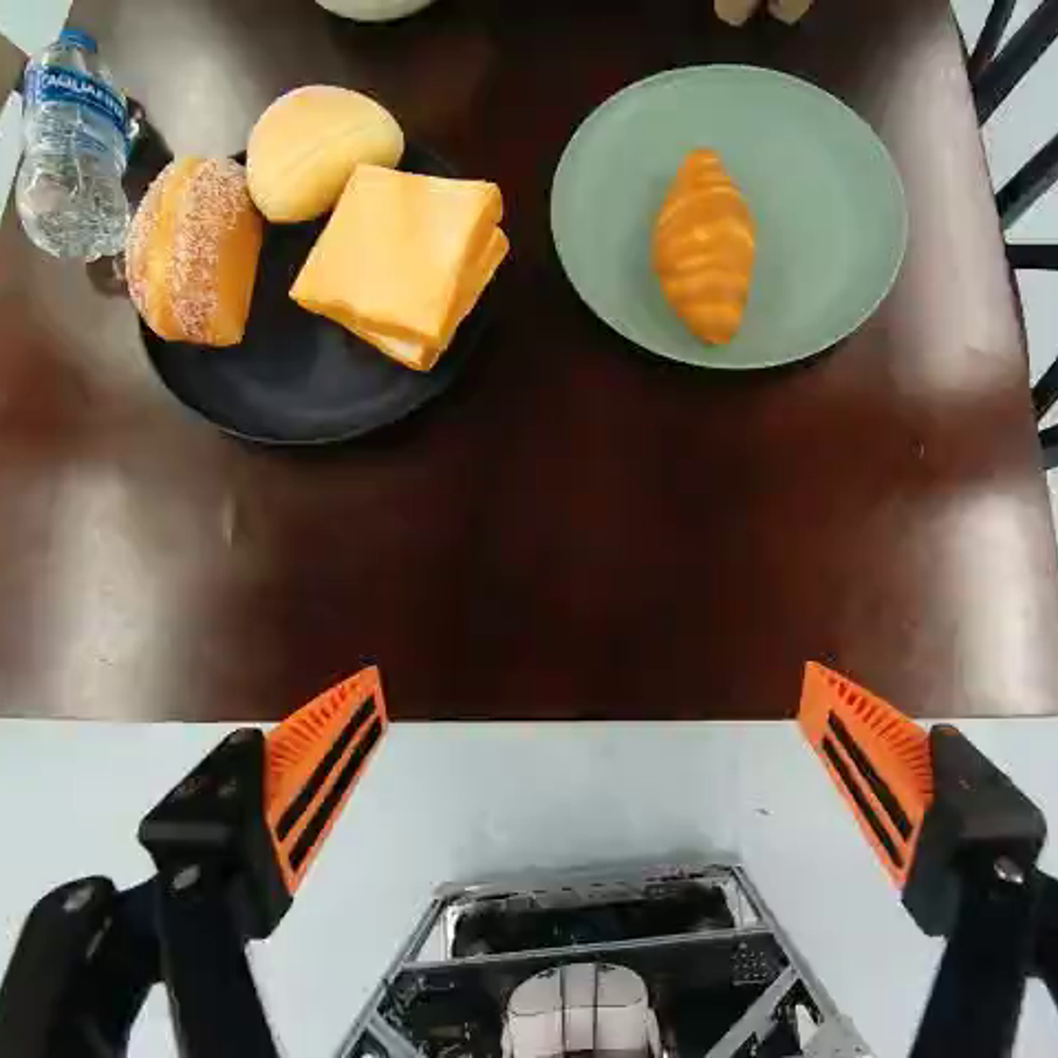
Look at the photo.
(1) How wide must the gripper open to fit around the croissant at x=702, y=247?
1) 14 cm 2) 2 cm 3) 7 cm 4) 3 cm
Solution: 3)
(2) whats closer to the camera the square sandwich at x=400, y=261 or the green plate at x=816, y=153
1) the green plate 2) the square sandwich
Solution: 2)
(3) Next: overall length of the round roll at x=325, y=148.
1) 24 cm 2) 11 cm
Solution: 2)
